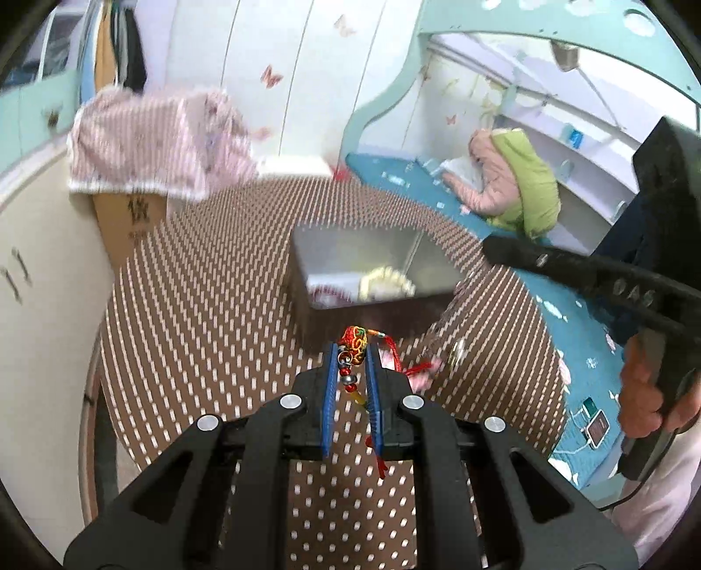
> What's the camera depth reading for the surface at (564, 199), in centimetres? Format: JSON
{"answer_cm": 125.1}
> The surface at (531, 131) from the surface at (460, 274), distance, in centimetres? Format: JSON
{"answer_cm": 187.8}
> Which one is closer up, the surface at (555, 235) or the surface at (397, 305)? Format: JSON
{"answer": "surface at (397, 305)"}
> i need the depth for the surface at (460, 274)
(in centimetres) Format: JSON
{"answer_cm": 23.6}
> Could you check which is nearer to the camera, the surface at (531, 131) or the surface at (513, 382)? Format: JSON
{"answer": "surface at (513, 382)"}
